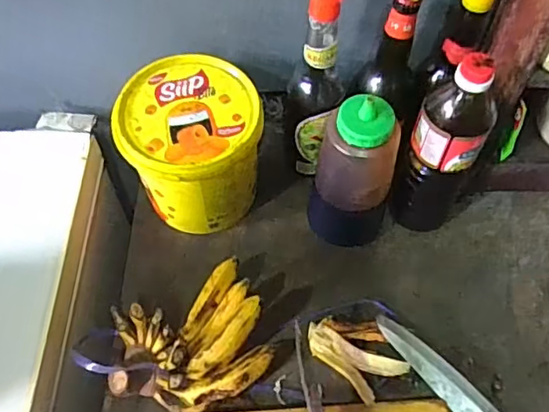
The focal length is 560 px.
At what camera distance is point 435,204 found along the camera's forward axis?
0.708m

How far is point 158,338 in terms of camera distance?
621 millimetres

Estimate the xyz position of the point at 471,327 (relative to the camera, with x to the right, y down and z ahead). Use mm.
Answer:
(234, 145, 666)

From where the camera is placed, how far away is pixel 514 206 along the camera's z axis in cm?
77.3

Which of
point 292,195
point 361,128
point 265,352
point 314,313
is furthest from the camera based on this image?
point 292,195

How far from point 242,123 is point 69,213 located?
0.244 meters

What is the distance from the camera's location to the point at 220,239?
2.411ft

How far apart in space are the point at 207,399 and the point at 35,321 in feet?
0.671

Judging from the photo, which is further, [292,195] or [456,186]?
[292,195]

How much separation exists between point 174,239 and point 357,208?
0.832 ft

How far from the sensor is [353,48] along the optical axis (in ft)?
2.212

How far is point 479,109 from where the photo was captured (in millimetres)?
558

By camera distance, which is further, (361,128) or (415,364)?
(415,364)

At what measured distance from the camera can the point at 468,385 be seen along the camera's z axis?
0.615 m

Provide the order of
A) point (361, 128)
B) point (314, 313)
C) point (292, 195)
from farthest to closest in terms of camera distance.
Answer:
point (292, 195) → point (314, 313) → point (361, 128)

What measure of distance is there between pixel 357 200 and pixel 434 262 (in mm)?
161

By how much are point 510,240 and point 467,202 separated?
0.244ft

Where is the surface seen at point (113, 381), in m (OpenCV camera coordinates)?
(-0.171, 0.185, 0.595)

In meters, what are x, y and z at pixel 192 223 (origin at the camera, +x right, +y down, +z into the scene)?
(-0.105, 0.022, 0.720)

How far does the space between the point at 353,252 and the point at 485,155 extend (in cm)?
20.5

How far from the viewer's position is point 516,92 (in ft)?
1.877

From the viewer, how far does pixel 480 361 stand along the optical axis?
64.6cm
